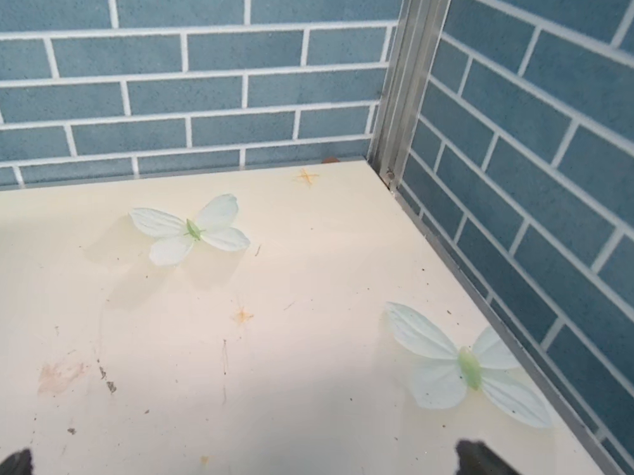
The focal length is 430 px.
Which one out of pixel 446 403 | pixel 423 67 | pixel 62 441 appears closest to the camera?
pixel 62 441

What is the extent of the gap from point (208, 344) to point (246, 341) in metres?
0.03

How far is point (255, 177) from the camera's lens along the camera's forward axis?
462 millimetres

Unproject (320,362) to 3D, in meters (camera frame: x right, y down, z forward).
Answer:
(-0.001, 0.081, 0.306)

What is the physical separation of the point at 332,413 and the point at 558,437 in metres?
0.14

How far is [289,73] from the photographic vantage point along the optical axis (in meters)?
0.43

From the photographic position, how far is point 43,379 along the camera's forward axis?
0.835 feet

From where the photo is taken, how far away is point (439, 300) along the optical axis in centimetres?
37.1

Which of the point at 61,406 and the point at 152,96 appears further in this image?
the point at 152,96

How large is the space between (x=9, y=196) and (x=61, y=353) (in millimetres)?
202

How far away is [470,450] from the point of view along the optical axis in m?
0.10

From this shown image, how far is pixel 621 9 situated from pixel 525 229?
162mm

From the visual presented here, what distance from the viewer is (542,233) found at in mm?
394

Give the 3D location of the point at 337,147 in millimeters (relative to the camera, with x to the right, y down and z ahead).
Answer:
(19, -96, 498)

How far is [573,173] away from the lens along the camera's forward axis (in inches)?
14.21

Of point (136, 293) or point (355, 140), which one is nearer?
point (136, 293)

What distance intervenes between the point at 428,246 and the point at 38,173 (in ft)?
1.34

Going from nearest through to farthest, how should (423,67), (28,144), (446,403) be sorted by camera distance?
(446,403) < (28,144) < (423,67)

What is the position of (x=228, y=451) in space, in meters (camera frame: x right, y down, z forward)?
(-0.054, 0.117, 0.249)

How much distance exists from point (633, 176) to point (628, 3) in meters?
0.10

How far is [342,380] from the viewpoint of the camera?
0.30 metres

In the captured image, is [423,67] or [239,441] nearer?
[239,441]

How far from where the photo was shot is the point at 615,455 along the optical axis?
1.136 feet
